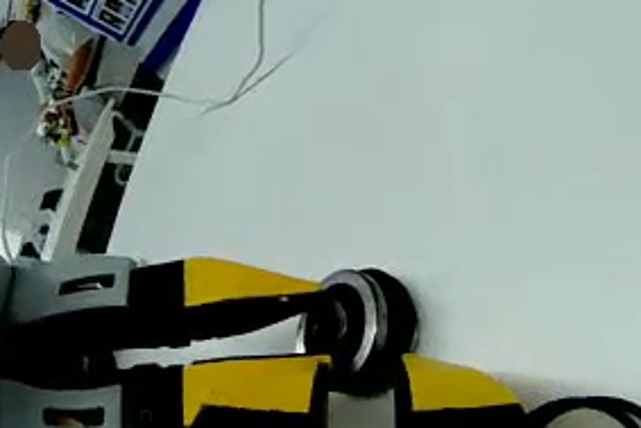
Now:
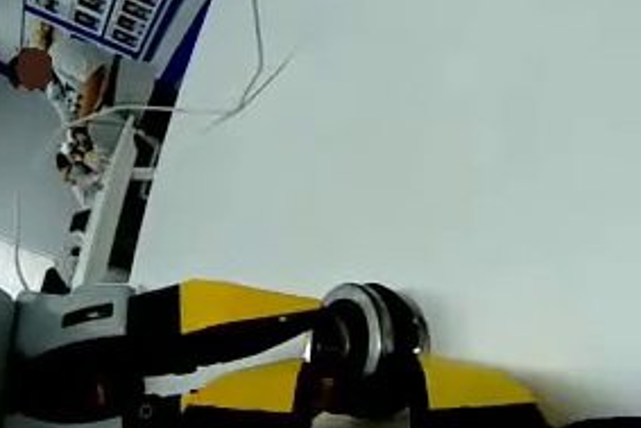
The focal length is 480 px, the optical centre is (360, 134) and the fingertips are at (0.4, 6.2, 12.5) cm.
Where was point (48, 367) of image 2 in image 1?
[43, 334]
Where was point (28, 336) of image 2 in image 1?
[23, 301]
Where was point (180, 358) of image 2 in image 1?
[180, 332]
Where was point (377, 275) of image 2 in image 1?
[372, 260]
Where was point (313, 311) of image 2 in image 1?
[312, 293]
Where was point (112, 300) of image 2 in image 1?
[113, 271]
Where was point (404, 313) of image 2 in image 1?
[401, 299]
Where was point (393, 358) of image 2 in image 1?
[386, 341]
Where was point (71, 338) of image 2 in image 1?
[68, 306]
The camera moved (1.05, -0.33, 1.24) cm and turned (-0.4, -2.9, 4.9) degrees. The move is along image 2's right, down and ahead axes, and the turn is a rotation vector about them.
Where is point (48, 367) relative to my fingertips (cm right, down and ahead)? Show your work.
In image 1: (43, 334)
Lens distortion: too large to triangulate
Depth ≈ 13.2 cm
Right of the camera ≈ -11.3 cm
Down from the camera ≈ 8.5 cm
From the fingertips = (right, down, depth) − fingertips = (-11.3, 8.5, 13.2) − (0.4, 6.2, 12.5) = (-11.7, 2.3, 0.7) cm
Between the fingers? no
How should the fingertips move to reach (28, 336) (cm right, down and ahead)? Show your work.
In image 1: (23, 301)
Lens distortion: too large to triangulate
Depth ≈ 13.9 cm
Right of the camera ≈ -12.7 cm
Down from the camera ≈ 7.7 cm
From the fingertips = (right, down, depth) − fingertips = (-12.7, 7.7, 13.9) − (0.4, 6.2, 12.5) = (-13.1, 1.5, 1.4) cm
Between the fingers? no
